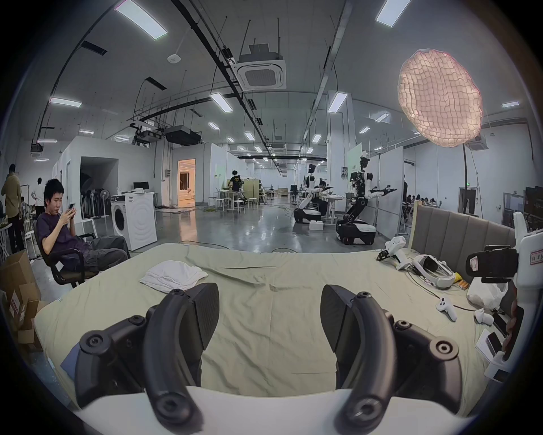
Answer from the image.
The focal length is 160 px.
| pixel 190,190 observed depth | 6.72 m |
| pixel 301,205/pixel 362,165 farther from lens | pixel 301,205 |
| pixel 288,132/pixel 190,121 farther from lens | pixel 288,132 |
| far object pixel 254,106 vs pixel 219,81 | pixel 254,106 |
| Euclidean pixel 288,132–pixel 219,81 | 4.38 m |
